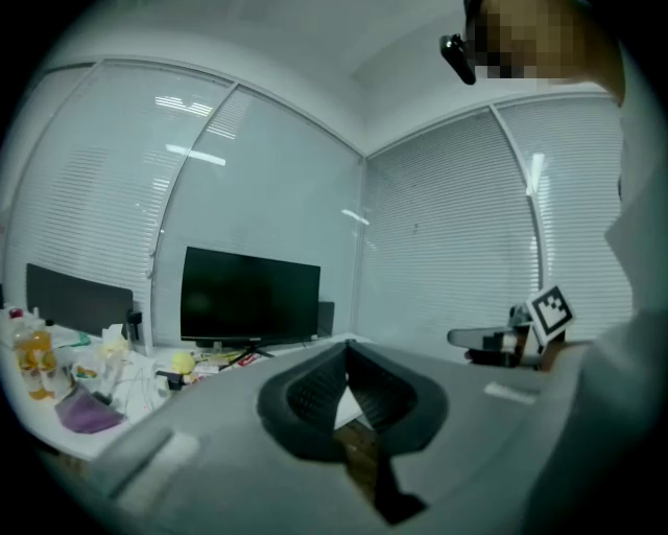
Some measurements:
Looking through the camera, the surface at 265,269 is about 62.4 cm away.
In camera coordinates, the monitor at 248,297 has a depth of 57.4 cm.
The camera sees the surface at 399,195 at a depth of 100.4 cm.
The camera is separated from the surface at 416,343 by 79.5 cm.
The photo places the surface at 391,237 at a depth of 102.2 cm.
